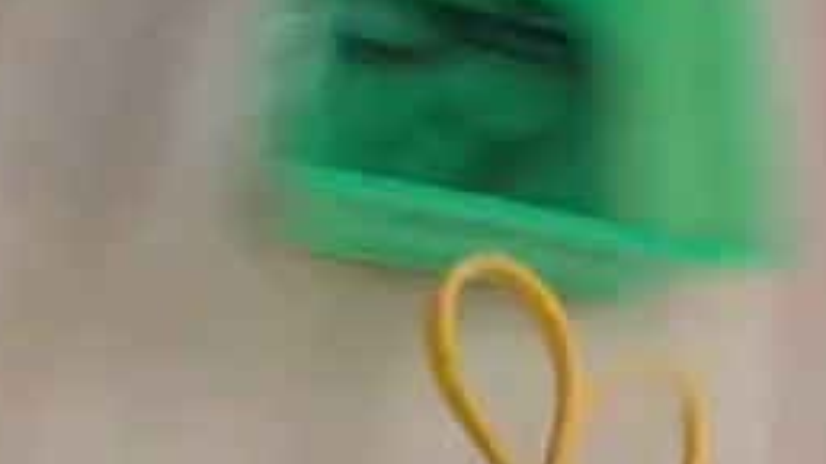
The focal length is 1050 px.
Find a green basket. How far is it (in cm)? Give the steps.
Pixel: (574, 158)
Edges: (270, 51), (763, 51)
Apparent size = 763 − 270 = 493 px
True size ≈ 12.4 cm
Distance = focal length × true size / apparent size = 1050 × 12.4 / 493 = 26.4 cm
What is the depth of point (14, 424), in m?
0.22
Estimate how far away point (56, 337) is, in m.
0.23
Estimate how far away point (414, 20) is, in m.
0.28
